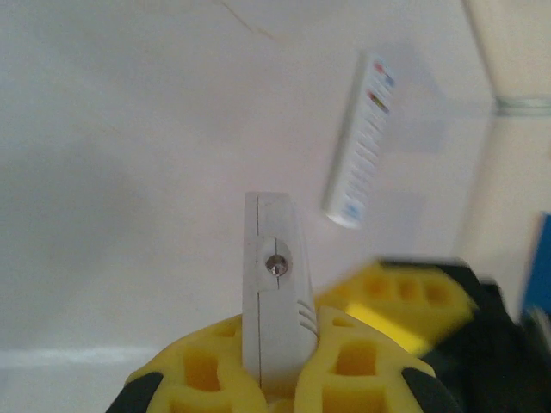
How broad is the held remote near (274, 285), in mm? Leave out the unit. 16
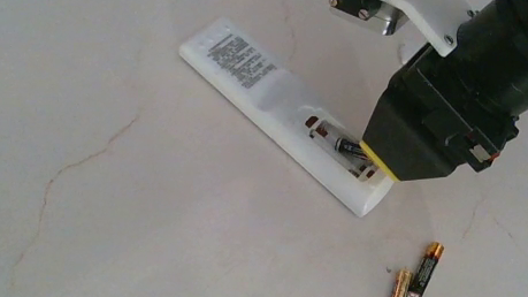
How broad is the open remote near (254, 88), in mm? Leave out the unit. 47
